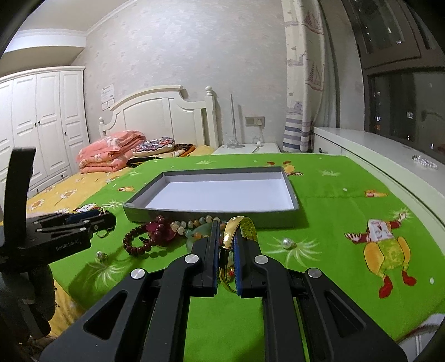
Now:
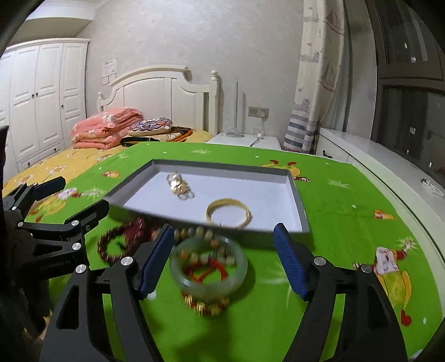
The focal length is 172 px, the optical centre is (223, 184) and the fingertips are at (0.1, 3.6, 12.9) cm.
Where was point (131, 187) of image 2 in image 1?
[148, 195]
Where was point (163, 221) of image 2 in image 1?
[179, 215]
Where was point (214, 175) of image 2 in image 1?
[217, 178]
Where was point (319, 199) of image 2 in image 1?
[311, 187]
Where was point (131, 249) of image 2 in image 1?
[154, 239]
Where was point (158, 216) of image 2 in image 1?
[174, 211]
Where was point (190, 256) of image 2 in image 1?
[202, 236]
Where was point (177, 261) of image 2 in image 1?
[192, 240]
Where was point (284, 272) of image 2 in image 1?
[281, 244]
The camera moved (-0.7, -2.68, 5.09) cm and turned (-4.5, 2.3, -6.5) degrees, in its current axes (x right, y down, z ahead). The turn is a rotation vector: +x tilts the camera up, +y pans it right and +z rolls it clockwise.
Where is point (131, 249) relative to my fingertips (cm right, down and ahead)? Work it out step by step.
Same point in image 1: (154, 239)
Lens distortion: too large to triangulate
Estimated depth ≈ 15.6 cm
Right of the camera ≈ -9.9 cm
Down from the camera ≈ 7.0 cm
From the fingertips = (right, down, depth) - fingertips = (-9.9, 7.0, 15.6) - (0.1, 3.6, 12.9) = (-10.0, 3.4, 2.7) cm
Is that point where the fingertips would close? no
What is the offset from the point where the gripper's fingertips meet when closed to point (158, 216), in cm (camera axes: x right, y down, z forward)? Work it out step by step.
Same point in image 1: (174, 211)
Lens distortion: small
With the camera's turn undone = (174, 211) rotated by (4.5, -2.3, 6.5) degrees = (165, 191)
Shift in y = 191 - 216 = -25 px
Pixels from centre = 191 - 184 = 7 px
Depth = (focal length * move down - pixels from centre * move ahead) / shift = (172 * (-2.68) - 7 * 5.09) / (-25) = (-460.96 - 35.63) / (-25) = -496.59 / (-25) = 19.9 cm
Right of the camera ≈ -8.1 cm
Down from the camera ≈ 3.9 cm
From the fingertips = (right, down, depth) - fingertips = (-8.1, 3.9, 19.9) - (0.1, 3.6, 12.9) = (-8.2, 0.3, 7.0) cm
Is that point where the fingertips would close? no
